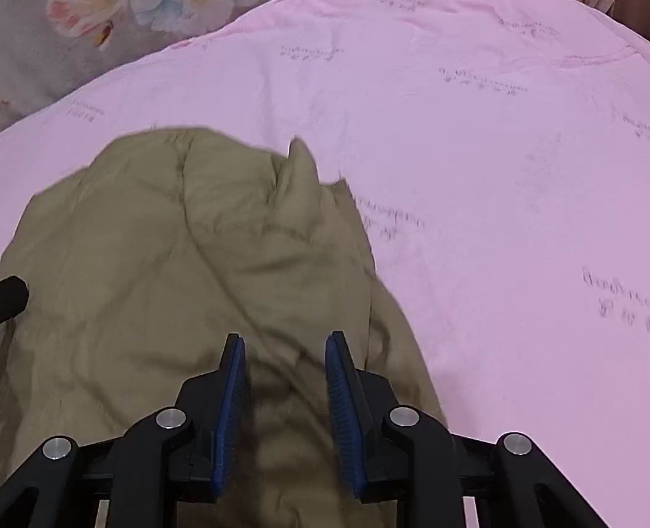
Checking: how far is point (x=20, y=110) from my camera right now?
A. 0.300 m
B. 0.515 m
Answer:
B. 0.515 m
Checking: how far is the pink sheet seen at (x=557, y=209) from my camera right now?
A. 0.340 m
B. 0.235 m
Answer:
B. 0.235 m
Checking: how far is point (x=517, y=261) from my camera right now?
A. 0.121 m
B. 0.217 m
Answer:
B. 0.217 m
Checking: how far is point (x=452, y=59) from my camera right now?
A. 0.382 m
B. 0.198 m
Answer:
A. 0.382 m
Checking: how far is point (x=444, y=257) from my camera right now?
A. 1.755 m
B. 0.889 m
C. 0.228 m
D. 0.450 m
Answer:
C. 0.228 m
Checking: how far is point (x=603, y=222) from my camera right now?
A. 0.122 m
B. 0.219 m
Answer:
B. 0.219 m
